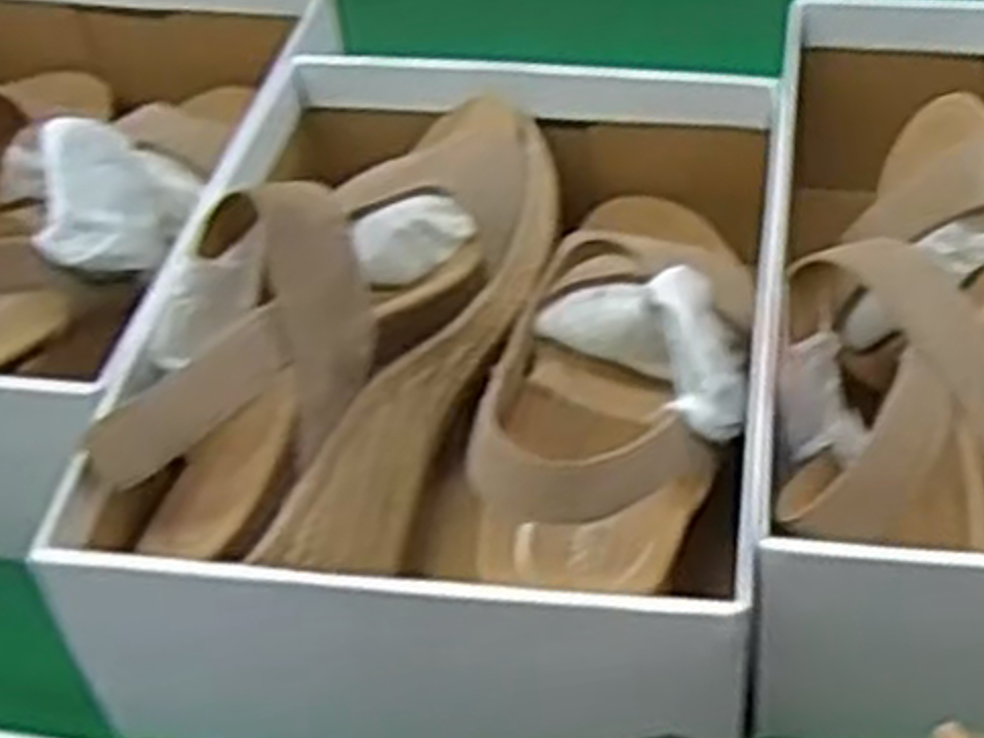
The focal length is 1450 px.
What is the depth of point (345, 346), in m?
0.492
